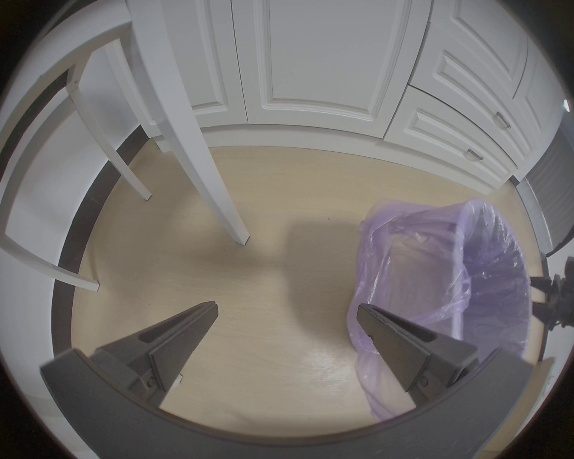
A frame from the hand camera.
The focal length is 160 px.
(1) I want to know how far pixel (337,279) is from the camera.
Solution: approx. 29.4 centimetres
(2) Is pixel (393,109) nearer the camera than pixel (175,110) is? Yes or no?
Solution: no
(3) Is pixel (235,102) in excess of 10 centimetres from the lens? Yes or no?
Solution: yes
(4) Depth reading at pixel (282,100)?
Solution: approx. 32.5 centimetres
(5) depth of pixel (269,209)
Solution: approx. 36.6 centimetres
